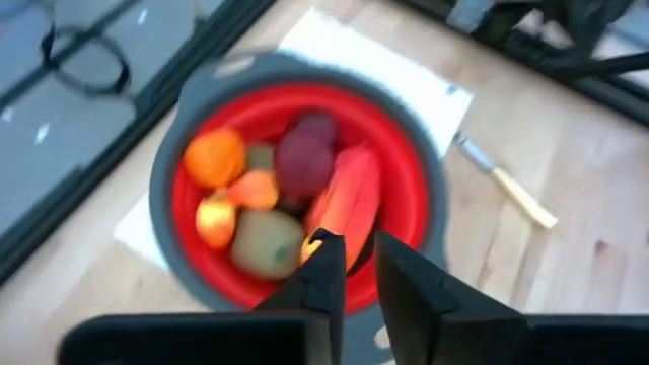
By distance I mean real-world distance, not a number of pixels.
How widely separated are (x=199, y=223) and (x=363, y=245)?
0.12m

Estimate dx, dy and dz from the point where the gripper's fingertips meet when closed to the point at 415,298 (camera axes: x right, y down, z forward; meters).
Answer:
(0.008, 0.004, -0.042)

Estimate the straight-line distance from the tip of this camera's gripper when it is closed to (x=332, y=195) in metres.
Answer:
0.14

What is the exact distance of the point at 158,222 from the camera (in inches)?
8.15

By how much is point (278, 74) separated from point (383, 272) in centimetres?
21.5

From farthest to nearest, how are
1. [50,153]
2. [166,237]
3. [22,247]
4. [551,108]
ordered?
[551,108], [50,153], [22,247], [166,237]

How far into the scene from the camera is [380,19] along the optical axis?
1.986ft

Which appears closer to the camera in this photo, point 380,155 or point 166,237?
point 166,237

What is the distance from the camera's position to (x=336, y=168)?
0.835 ft

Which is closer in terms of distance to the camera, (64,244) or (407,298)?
(407,298)

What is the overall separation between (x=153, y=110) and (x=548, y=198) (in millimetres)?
602

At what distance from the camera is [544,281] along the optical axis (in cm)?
44.7

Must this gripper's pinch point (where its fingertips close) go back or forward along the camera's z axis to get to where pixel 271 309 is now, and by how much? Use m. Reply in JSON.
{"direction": "back", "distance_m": 0.050}

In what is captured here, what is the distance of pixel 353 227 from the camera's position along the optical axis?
0.796 ft

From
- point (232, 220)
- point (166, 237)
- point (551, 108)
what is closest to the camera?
point (166, 237)

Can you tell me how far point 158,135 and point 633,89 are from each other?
2.637ft

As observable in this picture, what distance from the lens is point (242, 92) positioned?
0.846 feet

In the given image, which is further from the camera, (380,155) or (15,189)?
(15,189)

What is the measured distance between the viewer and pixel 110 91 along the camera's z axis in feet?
1.59

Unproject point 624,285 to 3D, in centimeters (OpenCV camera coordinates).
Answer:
(41.8, 14.0, 45.7)

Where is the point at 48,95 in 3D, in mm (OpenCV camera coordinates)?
(-408, -132, 475)

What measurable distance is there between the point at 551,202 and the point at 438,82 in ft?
0.91

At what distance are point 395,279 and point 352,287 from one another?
16.2 cm

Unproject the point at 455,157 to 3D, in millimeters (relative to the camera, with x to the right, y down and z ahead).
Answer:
(200, -44, 509)

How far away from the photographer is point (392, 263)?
0.270 feet

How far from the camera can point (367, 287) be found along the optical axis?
232mm

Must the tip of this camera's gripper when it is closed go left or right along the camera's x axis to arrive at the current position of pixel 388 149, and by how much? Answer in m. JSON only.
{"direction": "right", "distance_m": 0.042}
